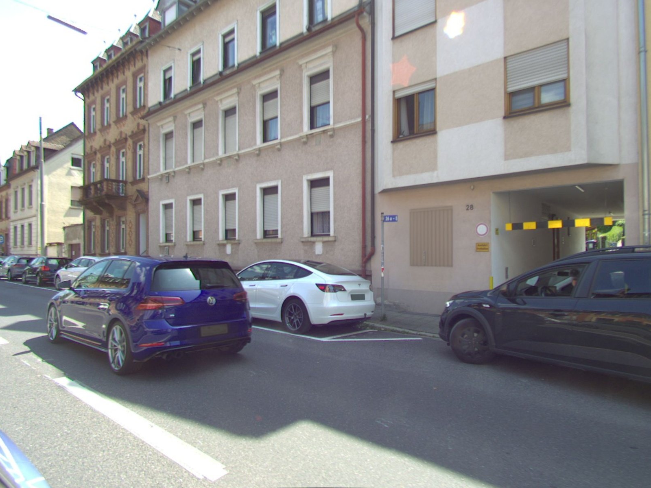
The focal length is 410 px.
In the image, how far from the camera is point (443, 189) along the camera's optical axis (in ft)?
33.0

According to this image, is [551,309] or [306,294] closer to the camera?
[551,309]

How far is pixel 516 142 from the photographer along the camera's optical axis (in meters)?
8.47

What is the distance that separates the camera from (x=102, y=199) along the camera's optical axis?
2161 cm

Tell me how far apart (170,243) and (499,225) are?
1441 centimetres

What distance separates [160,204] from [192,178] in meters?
2.95

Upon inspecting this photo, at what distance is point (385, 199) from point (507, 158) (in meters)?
3.42

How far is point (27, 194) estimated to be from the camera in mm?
34899

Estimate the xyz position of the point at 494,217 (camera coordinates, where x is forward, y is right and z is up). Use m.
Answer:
(9.33, 3.90, 0.59)

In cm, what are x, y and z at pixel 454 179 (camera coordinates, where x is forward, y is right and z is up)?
(958, 304, 148)

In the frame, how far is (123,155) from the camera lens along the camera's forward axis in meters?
23.1

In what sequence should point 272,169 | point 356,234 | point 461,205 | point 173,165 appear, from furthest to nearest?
1. point 173,165
2. point 272,169
3. point 356,234
4. point 461,205

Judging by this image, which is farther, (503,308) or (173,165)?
(173,165)

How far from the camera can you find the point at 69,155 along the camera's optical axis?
34833 mm

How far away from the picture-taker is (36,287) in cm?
1897

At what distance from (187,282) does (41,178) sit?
33.7 meters

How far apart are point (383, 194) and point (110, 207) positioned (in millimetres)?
18270

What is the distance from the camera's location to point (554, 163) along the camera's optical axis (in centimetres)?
800

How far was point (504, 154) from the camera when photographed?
8.62m

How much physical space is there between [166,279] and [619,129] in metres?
8.42

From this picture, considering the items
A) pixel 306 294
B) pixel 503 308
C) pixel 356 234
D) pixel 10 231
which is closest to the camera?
pixel 503 308

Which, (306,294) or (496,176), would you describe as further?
(496,176)

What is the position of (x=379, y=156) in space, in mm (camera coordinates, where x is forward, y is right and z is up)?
(11004, 1474, 2314)
